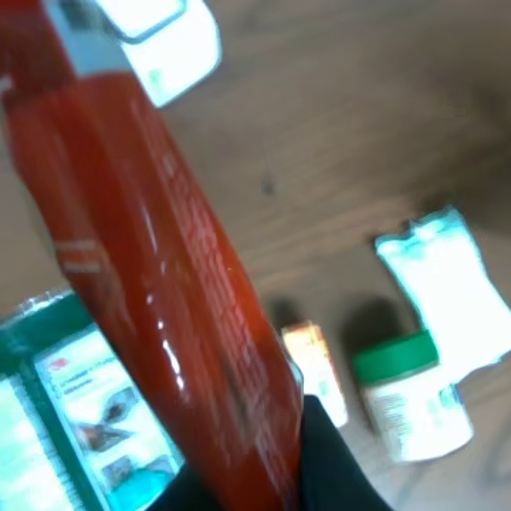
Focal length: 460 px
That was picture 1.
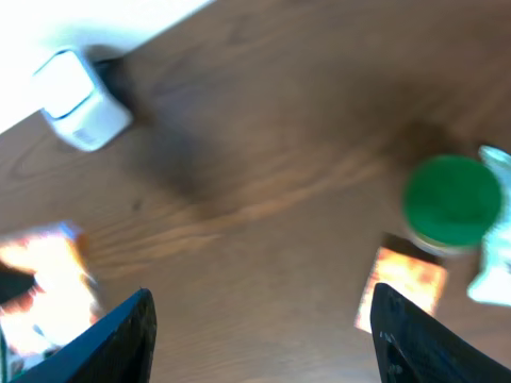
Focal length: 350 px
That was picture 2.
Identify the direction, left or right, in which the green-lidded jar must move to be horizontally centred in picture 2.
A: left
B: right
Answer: A: left
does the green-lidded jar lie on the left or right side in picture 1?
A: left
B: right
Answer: B: right
